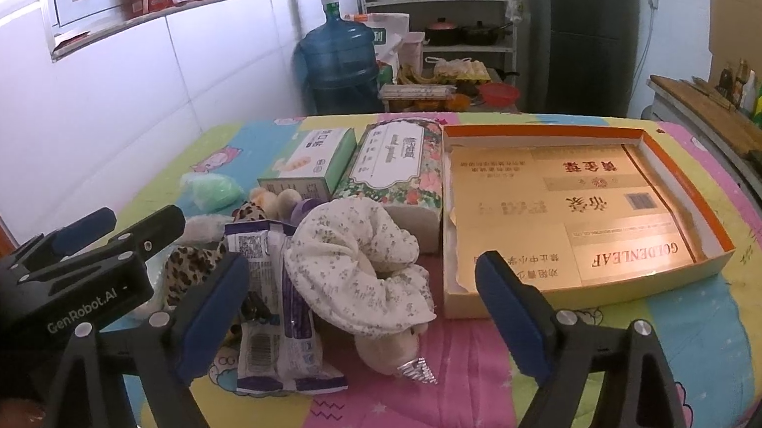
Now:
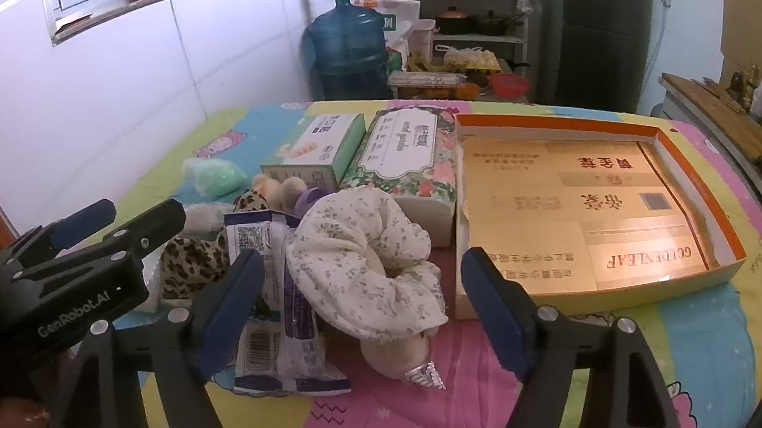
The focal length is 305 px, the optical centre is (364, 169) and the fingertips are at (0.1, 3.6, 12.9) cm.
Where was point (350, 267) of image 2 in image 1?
[343, 268]
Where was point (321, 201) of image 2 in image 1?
[315, 210]
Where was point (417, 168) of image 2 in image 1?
[405, 178]
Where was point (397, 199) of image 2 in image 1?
[387, 208]
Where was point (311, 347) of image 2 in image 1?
[308, 346]
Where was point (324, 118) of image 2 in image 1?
[317, 132]
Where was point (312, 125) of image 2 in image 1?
[305, 140]
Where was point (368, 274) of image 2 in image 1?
[359, 276]
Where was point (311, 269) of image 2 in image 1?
[307, 271]
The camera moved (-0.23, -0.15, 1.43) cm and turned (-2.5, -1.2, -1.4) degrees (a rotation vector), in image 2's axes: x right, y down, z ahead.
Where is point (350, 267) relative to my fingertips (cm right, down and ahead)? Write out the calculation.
Match in image 1: (343, 268)
Lens distortion: too large to triangulate
Depth ≈ 13.1 cm
Right of the camera ≈ -0.6 cm
Down from the camera ≈ 4.4 cm
From the fingertips = (right, down, depth) − fingertips = (-0.6, 4.4, 13.1) − (0.1, 3.6, 12.9) = (-0.7, 0.8, 0.2) cm
Is that point where the fingertips would close? yes
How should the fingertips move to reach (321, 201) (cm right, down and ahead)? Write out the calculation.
Match in image 1: (315, 210)
Lens distortion: small
Without the rotation = (315, 210) rotated by (2.5, 1.2, 1.4) degrees = (321, 195)
Shift in y = 195 − 201 = -6 px, too small to triangulate
Depth ≈ 16.6 cm
Right of the camera = (x − centre x) × depth ÷ focal length = (321 − 364) × 16.6 ÷ 305 = -2.3 cm
Down from the camera = (y − centre y) × depth ÷ focal length = (201 − 169) × 16.6 ÷ 305 = 1.7 cm
From the fingertips = (right, down, depth) − fingertips = (-2.3, 1.7, 16.6) − (0.1, 3.6, 12.9) = (-2.4, -1.9, 3.7) cm
Is that point where the fingertips would close? no
